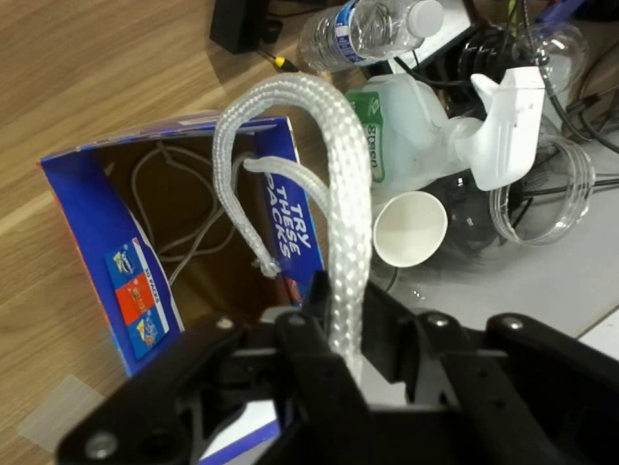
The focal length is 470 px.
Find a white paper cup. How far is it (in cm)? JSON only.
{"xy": [409, 230], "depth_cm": 55.6}
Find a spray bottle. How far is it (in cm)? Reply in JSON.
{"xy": [405, 109], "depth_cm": 46.7}
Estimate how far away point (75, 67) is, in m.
0.483
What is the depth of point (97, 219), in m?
0.332
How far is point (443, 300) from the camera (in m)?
0.596
